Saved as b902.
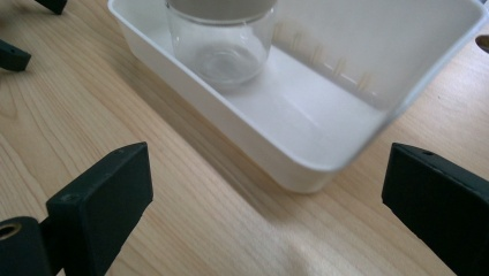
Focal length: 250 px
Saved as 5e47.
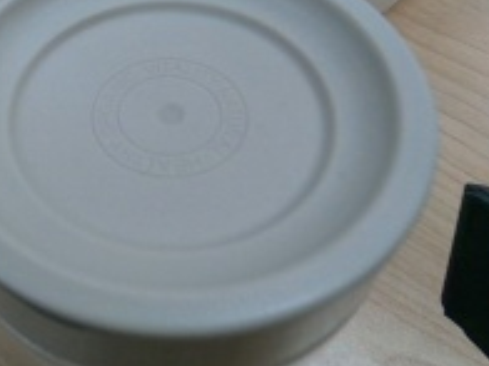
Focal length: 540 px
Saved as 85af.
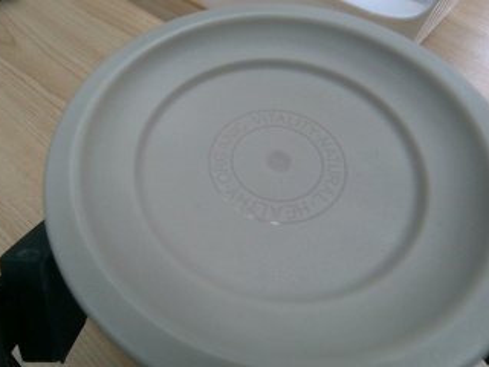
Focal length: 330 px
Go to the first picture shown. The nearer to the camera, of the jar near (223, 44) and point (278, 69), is the jar near (223, 44).
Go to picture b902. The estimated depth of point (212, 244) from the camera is 147 millimetres.
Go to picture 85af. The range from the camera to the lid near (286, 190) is 78 millimetres.
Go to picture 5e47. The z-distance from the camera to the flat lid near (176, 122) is 88 millimetres.
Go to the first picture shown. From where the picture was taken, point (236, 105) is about 210 millimetres away.
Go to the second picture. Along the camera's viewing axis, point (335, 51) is 95 millimetres out.
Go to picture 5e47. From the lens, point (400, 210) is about 77 millimetres away.
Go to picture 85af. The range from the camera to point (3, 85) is 188 millimetres.
